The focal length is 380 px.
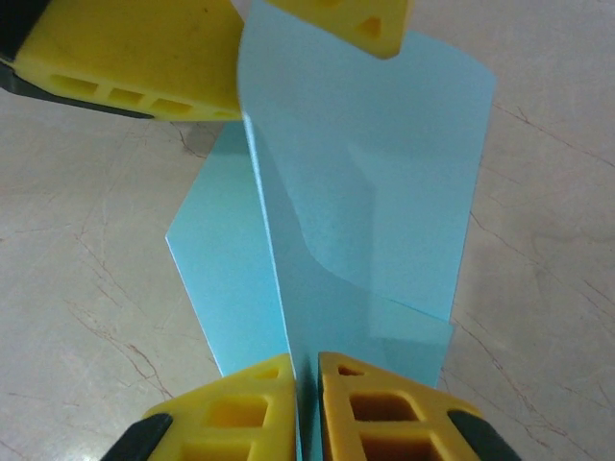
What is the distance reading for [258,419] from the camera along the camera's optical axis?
7.1 centimetres

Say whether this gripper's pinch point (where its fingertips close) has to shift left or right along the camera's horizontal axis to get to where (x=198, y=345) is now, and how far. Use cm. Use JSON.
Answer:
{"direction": "left", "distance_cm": 3.4}

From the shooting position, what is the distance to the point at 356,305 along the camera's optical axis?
0.395 feet

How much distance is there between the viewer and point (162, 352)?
0.12m

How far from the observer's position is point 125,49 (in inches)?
3.44

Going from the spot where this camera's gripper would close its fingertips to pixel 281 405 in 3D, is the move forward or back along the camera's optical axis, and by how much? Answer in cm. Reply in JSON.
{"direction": "back", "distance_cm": 2.6}

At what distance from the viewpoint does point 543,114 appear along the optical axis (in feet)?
0.48

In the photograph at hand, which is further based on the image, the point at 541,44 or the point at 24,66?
the point at 541,44

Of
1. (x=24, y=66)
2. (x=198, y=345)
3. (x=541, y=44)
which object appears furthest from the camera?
(x=541, y=44)

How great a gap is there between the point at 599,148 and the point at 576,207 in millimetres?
29

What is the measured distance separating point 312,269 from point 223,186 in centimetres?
4.6

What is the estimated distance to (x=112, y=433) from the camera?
0.11 meters

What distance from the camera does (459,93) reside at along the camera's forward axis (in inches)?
5.94

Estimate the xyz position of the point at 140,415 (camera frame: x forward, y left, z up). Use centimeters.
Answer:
(11.1, 4.8, -5.5)

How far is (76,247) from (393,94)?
131 mm

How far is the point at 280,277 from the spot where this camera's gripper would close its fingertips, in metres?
0.04

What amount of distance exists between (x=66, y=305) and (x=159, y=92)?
79 millimetres

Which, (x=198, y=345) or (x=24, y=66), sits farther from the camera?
(x=198, y=345)

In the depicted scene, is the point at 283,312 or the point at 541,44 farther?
the point at 541,44

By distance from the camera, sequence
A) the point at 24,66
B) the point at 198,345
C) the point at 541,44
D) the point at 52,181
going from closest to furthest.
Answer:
the point at 24,66, the point at 198,345, the point at 52,181, the point at 541,44

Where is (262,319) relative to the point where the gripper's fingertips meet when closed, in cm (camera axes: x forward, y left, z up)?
(2.8, 1.4, 0.7)

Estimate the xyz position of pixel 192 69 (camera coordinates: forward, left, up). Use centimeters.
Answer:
(9.8, 2.9, 4.2)

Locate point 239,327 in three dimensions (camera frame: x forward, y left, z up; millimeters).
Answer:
(120, 20, -30)

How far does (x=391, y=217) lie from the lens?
131mm

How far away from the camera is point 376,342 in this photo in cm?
11.6

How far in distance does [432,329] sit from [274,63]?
120mm
